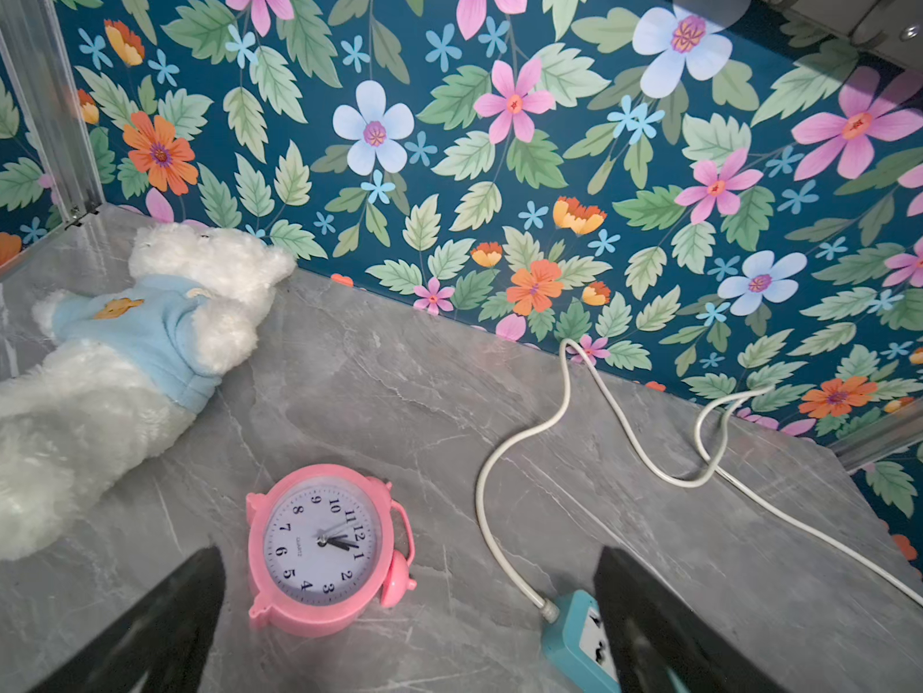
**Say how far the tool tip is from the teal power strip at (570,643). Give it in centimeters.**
28.1 cm in a straight line.

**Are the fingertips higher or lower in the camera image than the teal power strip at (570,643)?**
The fingertips are higher in the camera image.

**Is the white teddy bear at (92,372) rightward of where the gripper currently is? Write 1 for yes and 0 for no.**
0

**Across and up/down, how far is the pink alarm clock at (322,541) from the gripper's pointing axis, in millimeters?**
Move the gripper 68 mm left and 154 mm down.

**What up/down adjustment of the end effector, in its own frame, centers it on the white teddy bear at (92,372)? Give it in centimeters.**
Move 4.0 cm down.

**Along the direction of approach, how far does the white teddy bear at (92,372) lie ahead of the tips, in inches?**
It's 6.3 in.

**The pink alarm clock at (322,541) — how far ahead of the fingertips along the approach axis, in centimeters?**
About 12.8 cm, forward only.

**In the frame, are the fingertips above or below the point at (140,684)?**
In the frame, the fingertips are above the point at (140,684).

